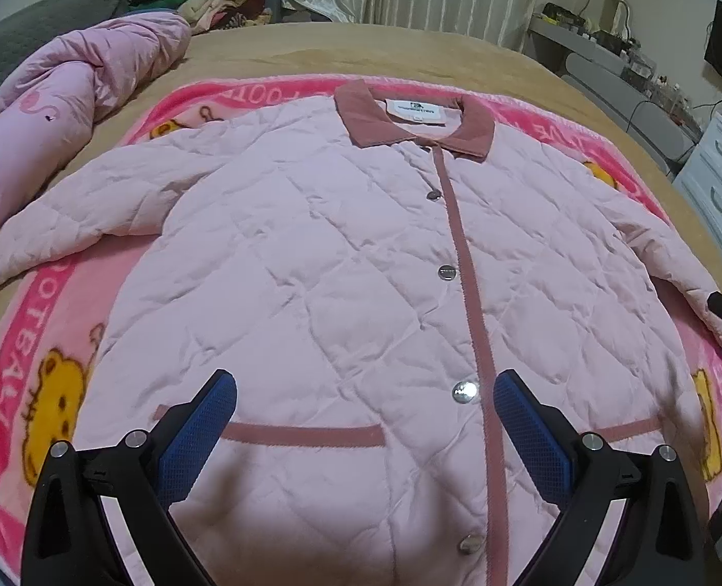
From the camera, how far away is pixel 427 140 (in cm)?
35.1

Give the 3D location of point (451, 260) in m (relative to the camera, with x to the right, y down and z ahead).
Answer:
(0.074, -0.027, 0.251)

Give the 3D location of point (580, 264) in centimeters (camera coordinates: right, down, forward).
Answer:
(21.7, -2.8, 25.7)

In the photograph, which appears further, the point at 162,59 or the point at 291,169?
the point at 162,59

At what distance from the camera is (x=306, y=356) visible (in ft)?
0.635

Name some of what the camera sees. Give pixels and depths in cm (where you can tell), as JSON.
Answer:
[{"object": "pale pink quilted jacket", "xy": [342, 279], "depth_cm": 23.1}, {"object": "bright pink cartoon blanket", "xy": [51, 397]}, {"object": "crumpled pink quilt", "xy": [40, 115]}, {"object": "tan bed", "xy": [282, 49], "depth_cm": 71.7}]

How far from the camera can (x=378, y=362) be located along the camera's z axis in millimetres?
192

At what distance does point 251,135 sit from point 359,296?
254 millimetres

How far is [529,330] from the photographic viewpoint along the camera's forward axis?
0.703 feet

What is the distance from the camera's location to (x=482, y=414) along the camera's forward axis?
0.571 feet

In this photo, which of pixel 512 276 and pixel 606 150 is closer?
pixel 512 276

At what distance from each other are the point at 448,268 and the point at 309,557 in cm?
22.3

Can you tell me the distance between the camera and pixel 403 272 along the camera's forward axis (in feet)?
0.785

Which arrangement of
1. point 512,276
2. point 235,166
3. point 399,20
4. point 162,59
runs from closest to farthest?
point 512,276
point 235,166
point 162,59
point 399,20

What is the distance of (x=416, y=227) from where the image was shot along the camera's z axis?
0.875 feet

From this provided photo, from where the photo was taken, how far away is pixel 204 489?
0.133 meters

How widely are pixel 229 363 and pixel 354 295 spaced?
0.097 metres

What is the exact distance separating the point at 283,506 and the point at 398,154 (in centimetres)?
34.2
